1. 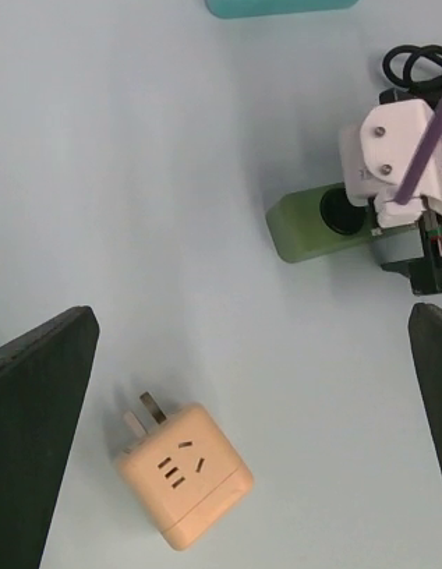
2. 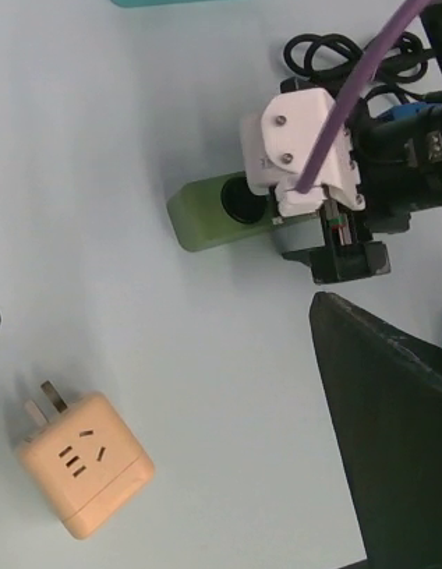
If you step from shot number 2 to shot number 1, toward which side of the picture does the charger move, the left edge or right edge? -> right edge
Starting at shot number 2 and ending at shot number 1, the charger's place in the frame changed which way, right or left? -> right
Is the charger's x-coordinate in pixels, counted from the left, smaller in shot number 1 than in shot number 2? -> no
